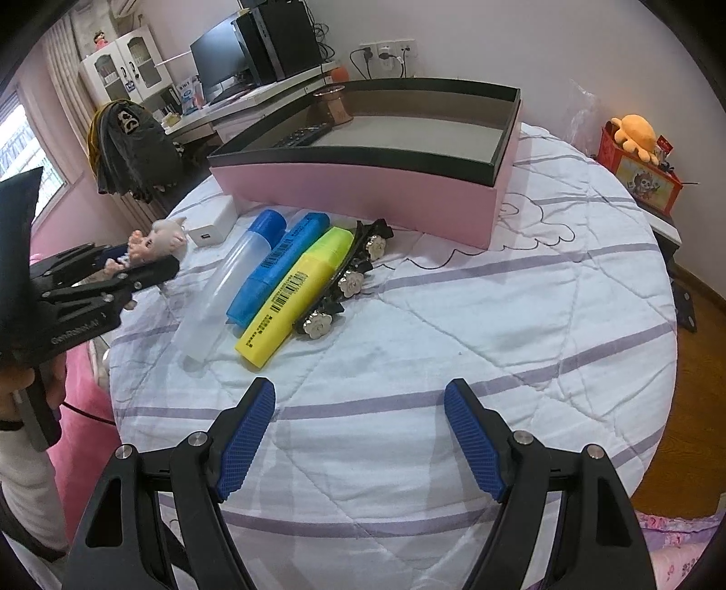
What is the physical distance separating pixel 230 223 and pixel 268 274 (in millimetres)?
110

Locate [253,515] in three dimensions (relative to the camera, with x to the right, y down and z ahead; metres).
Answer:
(-0.050, 0.098, 0.100)

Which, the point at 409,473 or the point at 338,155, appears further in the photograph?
the point at 338,155

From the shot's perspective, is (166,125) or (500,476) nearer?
(500,476)

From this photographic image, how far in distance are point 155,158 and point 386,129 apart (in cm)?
118.2

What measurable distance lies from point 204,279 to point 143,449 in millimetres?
143

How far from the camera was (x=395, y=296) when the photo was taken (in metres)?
0.16

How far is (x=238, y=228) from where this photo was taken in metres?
0.23

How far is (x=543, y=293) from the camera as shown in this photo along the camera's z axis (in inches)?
5.28

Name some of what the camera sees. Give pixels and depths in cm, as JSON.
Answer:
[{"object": "blue cap", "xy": [268, 226], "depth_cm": 19.8}, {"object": "black flower hair clip", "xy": [350, 282], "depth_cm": 15.8}, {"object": "yellow highlighter", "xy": [300, 295], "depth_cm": 15.9}, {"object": "blue highlighter", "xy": [277, 272], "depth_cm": 17.4}]

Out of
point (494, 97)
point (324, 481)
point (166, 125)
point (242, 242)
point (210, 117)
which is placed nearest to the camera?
point (324, 481)

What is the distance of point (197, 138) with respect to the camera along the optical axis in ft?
3.06

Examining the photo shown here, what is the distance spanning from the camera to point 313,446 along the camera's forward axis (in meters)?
0.12

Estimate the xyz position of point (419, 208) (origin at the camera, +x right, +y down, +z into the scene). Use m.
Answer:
(0.039, -0.064, 0.164)

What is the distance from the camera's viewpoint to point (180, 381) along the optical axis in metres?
0.15

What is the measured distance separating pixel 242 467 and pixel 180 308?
165 mm

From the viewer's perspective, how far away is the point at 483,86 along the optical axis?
0.23m

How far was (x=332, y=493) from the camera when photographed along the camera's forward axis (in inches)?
4.06
